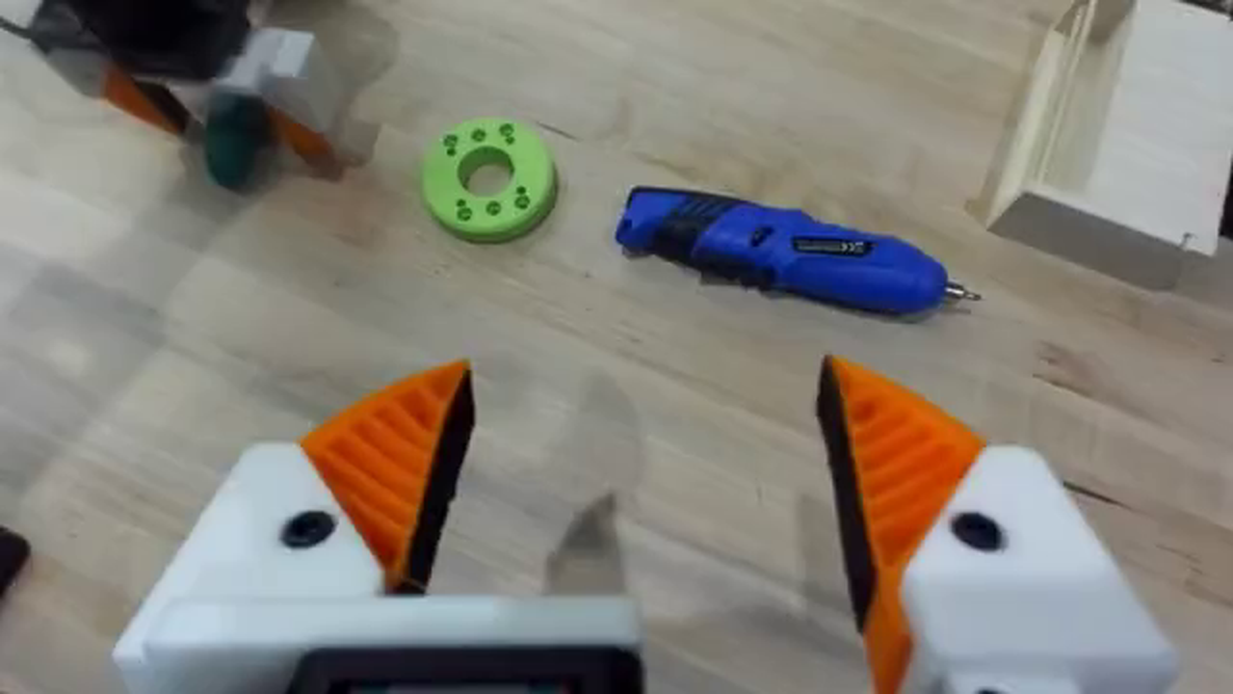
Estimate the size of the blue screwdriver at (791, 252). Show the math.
Actual span ≈ 22.5 cm
Endpoints: (622, 217), (965, 288)
Span in the image = √((965 − 622)² + (288 − 217)²) = 350 px
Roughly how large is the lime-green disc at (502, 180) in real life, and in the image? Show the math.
Actual span ≈ 8.8 cm
Endpoints: (422, 180), (555, 180)
Span in the image = 555 − 422 = 133 px
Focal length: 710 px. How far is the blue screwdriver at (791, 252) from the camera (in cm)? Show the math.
Depth = focal length × actual span ÷ span in the image = 710 × 22.5 ÷ 350 = 45.6 cm
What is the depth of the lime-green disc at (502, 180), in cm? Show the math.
Depth = focal length × actual span ÷ span in the image = 710 × 8.8 ÷ 133 = 47.0 cm
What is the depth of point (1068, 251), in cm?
46.2
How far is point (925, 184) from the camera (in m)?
0.488
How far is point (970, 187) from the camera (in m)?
0.486
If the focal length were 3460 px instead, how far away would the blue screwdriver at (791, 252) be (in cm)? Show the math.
Depth = focal length × actual span ÷ span in the image = 3460 × 22.5 ÷ 350 = 222.4 cm
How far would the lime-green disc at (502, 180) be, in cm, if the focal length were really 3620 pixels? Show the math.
Depth = focal length × actual span ÷ span in the image = 3620 × 8.8 ÷ 133 = 239.5 cm
